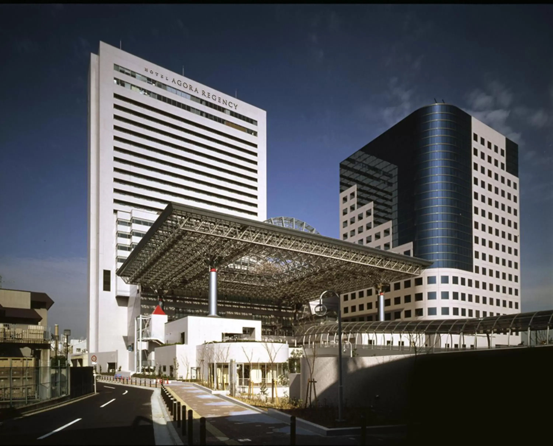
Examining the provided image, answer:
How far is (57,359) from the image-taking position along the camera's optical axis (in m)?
70.9

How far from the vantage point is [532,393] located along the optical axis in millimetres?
16016

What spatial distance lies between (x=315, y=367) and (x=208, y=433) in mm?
8389

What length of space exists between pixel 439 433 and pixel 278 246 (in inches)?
1808

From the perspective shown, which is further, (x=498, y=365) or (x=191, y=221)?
(x=191, y=221)

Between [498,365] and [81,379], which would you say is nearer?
[498,365]

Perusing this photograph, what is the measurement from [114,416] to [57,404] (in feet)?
38.2

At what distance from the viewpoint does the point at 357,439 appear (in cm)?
1752

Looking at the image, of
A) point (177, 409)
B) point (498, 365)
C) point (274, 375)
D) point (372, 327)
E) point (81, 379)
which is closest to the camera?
point (498, 365)

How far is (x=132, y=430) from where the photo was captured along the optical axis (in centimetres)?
2039

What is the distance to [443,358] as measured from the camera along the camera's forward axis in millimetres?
20688

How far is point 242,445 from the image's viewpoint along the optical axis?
16.6 m

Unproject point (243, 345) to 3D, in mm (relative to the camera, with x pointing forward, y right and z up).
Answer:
(52812, -3383, -12563)

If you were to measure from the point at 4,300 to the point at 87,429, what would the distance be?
5946 cm

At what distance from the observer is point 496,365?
57.7 ft

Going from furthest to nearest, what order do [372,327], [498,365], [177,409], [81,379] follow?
[372,327] → [81,379] → [177,409] → [498,365]

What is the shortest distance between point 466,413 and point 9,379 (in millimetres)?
26422

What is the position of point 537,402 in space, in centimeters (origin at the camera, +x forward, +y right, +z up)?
(1580, 800, -548)

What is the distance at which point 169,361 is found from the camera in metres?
67.6

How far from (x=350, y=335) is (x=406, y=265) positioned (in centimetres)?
1801

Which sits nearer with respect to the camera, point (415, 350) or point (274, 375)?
point (415, 350)

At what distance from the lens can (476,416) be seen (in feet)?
60.2

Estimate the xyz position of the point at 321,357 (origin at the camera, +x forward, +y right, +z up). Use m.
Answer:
(26.22, 2.28, -6.85)
